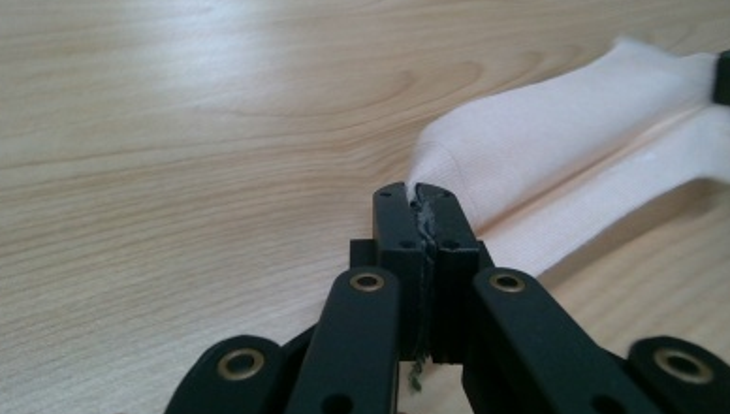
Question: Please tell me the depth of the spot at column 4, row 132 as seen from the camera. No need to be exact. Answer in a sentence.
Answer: It's 13 centimetres away.

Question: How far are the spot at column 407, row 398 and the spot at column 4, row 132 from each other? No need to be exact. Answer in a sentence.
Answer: They're about 14 centimetres apart.

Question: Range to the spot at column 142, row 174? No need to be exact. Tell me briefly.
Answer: Around 13 centimetres.

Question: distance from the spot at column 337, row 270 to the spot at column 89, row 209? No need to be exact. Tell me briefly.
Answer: Roughly 7 centimetres in a straight line.

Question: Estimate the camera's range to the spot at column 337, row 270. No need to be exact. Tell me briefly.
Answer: Depth: 13 centimetres.

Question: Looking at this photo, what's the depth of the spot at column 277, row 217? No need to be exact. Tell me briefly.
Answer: Somewhere near 13 centimetres.

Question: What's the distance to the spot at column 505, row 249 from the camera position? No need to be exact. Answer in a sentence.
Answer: I'd estimate 13 centimetres.

